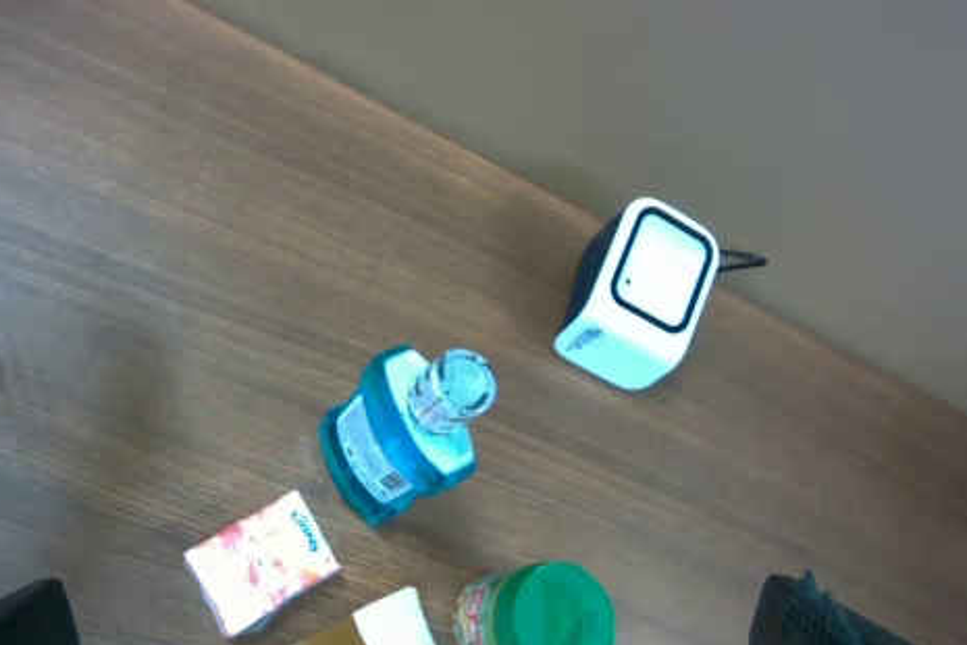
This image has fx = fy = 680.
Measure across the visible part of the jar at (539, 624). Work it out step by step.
Actual size: about 9.6 cm
Opposite edges: (456, 624), (614, 624)
Size in the image = 614 - 456 = 158 px
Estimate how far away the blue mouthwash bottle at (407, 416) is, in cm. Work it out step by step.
Actual size: about 7.3 cm
Opposite edges: (376, 358), (446, 488)
Size in the image = sqrt((446 - 376)^2 + (488 - 358)^2) = 148 px
Depth = focal length * actual size / size in the image = 680 * 7.3 / 148 = 33.5 cm
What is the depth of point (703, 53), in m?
0.470
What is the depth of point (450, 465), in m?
0.325
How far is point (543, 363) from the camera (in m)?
0.535
